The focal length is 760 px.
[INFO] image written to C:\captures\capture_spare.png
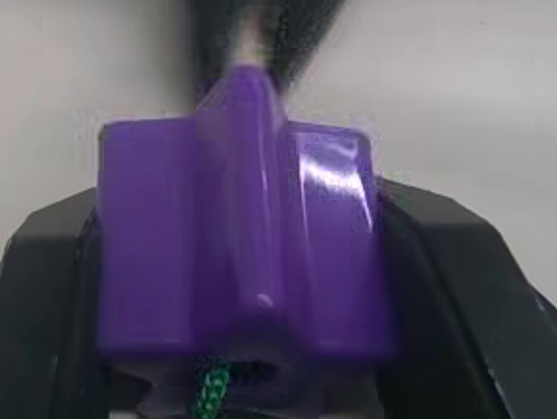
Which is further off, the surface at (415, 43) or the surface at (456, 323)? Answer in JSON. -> {"estimate": "surface at (415, 43)"}
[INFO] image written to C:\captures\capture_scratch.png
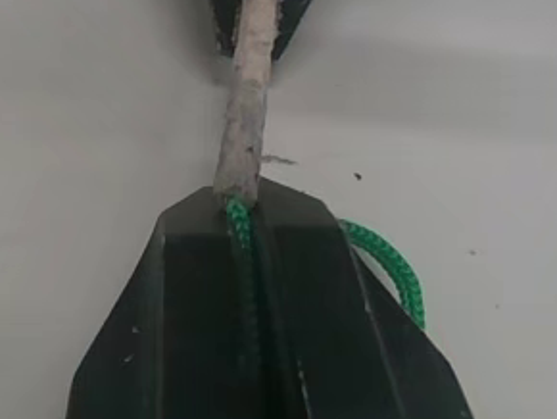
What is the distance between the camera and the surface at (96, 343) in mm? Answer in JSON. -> {"estimate_mm": 69}
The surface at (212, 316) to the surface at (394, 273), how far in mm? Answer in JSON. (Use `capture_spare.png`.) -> {"estimate_mm": 20}
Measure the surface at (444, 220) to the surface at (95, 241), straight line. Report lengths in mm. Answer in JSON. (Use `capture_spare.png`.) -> {"estimate_mm": 37}
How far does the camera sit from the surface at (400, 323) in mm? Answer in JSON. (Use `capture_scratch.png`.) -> {"estimate_mm": 72}
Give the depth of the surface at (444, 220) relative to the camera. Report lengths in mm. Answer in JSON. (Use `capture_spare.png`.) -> {"estimate_mm": 83}
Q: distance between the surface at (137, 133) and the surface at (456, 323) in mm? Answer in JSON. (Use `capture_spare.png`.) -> {"estimate_mm": 42}
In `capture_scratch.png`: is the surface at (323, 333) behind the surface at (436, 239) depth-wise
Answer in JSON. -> {"estimate": false}
